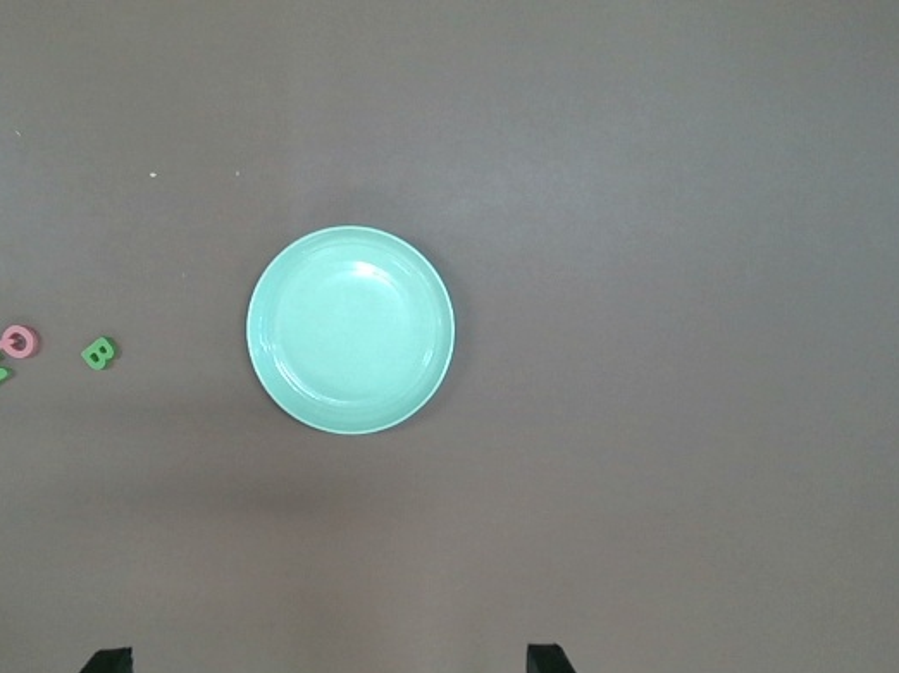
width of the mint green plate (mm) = 198
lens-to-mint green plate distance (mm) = 654
